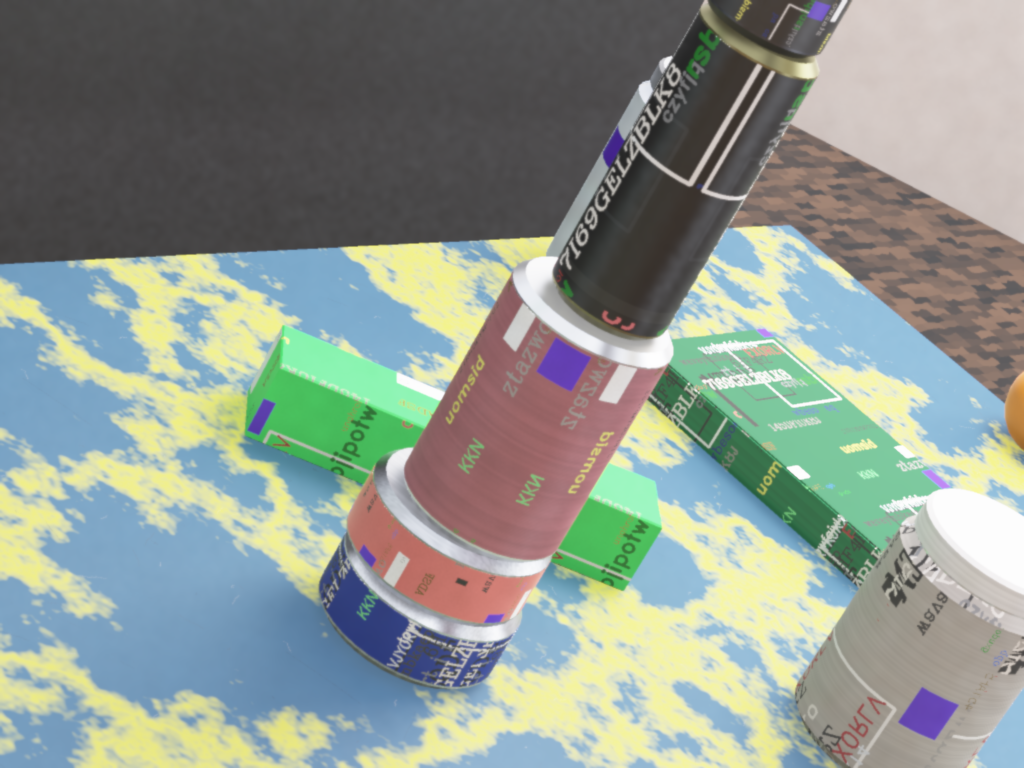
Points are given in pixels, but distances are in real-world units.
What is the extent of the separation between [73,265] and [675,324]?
16.79 inches

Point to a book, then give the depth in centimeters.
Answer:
(795, 444), 156.6 centimeters

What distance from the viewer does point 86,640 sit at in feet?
3.742

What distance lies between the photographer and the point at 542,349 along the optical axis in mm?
1156

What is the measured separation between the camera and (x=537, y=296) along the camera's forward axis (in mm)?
1161

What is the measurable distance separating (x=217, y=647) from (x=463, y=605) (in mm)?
104

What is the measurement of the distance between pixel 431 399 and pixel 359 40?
415 millimetres

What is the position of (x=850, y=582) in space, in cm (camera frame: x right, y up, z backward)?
(17.7, -10.4, -151.5)

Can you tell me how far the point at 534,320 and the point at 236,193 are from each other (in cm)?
60.7

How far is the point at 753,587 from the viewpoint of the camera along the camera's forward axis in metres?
1.457

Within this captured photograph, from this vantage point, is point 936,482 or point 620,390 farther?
point 936,482

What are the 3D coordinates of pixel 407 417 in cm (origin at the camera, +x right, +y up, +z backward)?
(-4.8, -1.5, -133.8)

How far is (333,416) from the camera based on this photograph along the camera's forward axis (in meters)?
1.333

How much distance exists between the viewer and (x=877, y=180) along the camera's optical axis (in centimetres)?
489.2

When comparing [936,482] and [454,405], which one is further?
[936,482]

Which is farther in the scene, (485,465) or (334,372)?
(334,372)

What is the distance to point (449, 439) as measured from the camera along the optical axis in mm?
1188

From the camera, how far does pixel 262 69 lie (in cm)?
167.0
